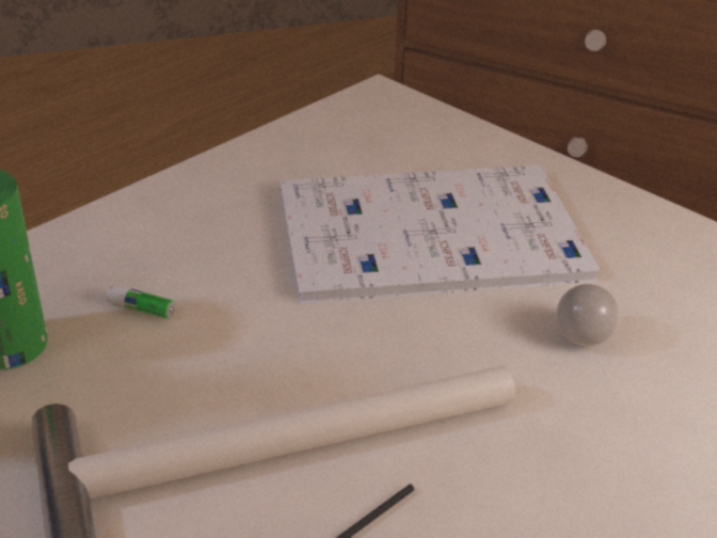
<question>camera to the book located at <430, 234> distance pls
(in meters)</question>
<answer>approximately 0.824 m</answer>
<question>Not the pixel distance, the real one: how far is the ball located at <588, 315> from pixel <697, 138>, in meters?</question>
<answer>approximately 0.791 m</answer>
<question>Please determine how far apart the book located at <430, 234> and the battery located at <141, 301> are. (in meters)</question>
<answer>approximately 0.233 m</answer>
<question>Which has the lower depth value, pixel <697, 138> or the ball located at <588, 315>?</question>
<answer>the ball located at <588, 315></answer>
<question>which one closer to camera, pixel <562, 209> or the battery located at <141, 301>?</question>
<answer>the battery located at <141, 301></answer>
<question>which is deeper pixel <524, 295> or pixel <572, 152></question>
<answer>pixel <572, 152></answer>
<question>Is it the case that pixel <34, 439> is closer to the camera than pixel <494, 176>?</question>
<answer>yes</answer>
